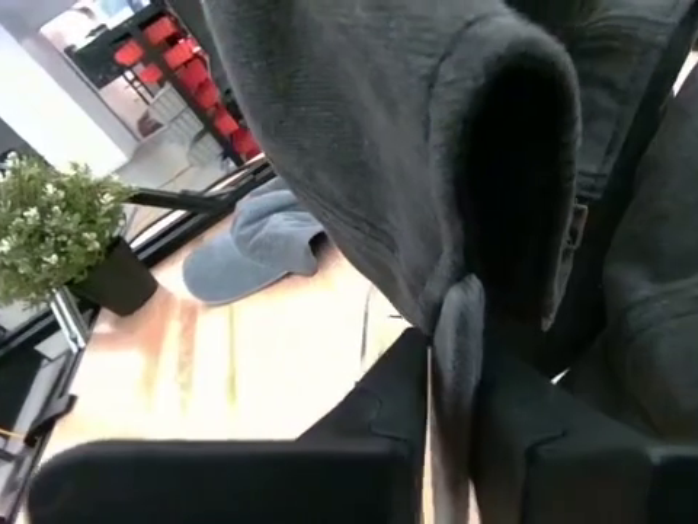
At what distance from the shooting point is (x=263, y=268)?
0.489 m

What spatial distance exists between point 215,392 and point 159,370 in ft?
0.370

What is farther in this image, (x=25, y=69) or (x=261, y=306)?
(x=25, y=69)

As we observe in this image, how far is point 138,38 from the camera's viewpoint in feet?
7.910

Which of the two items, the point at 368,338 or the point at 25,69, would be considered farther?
the point at 25,69

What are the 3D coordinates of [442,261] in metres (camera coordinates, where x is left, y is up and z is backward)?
(-0.018, 0.000, -0.088)

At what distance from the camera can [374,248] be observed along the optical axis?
111mm

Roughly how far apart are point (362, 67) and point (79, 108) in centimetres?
492.5

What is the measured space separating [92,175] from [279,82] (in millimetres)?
549

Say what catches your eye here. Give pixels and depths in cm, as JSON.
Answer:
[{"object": "dark hat", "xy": [455, 328], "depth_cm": 8.1}]

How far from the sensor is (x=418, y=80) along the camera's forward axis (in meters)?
0.081

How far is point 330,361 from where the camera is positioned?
35.4cm

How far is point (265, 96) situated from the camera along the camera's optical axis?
0.111 metres

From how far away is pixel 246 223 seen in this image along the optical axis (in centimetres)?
50.7

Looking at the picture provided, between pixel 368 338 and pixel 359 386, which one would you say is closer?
pixel 359 386

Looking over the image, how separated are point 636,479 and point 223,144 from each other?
9.163 ft

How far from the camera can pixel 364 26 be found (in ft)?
0.284

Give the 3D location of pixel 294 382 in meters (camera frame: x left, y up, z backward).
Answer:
(0.040, -0.091, -0.359)
